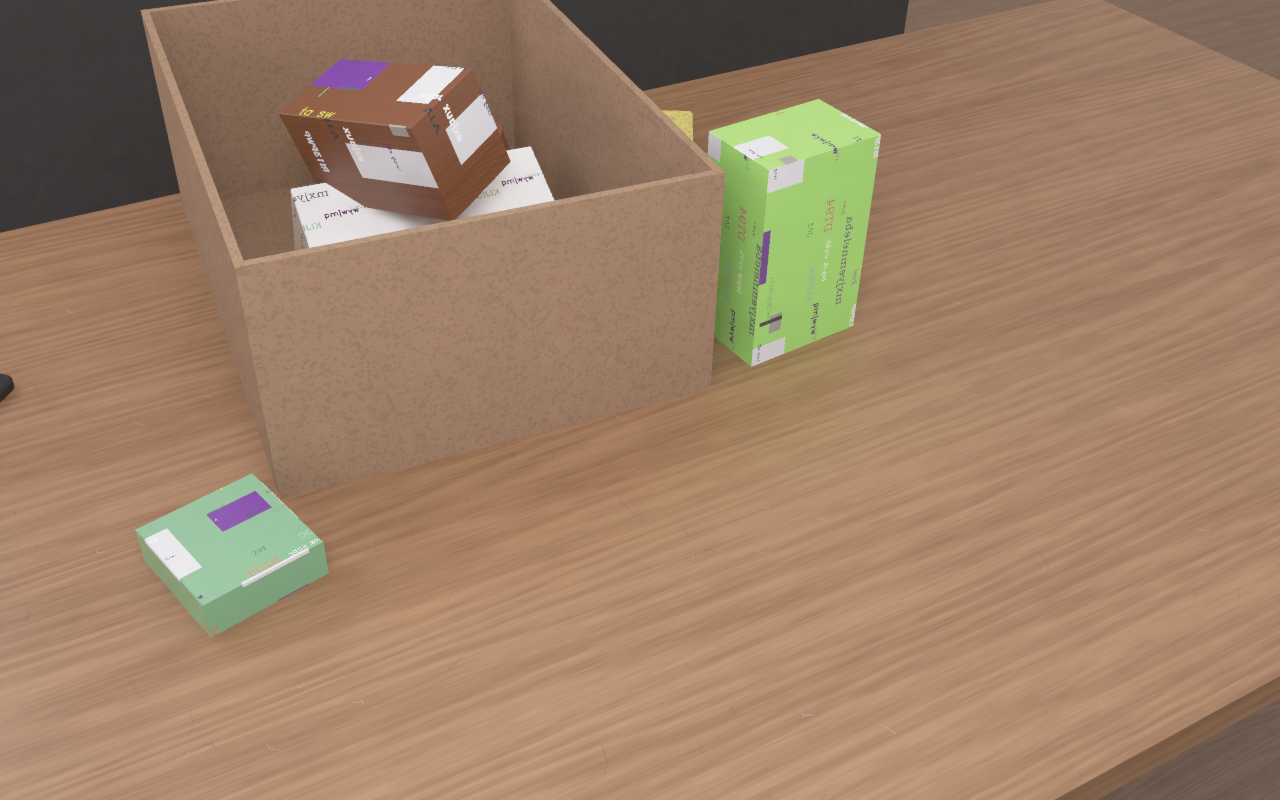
### Find the distance between the point at (499, 204) and the camera.
A) 92.0 centimeters
B) 138.5 centimeters
A

### Find the distance between the point at (29, 639) and the camera.
A) 72.5 centimeters
B) 153.4 centimeters
A

### Find the distance between the box near (791, 227) and the camera.
A) 88.6 centimeters
B) 163.2 centimeters
A

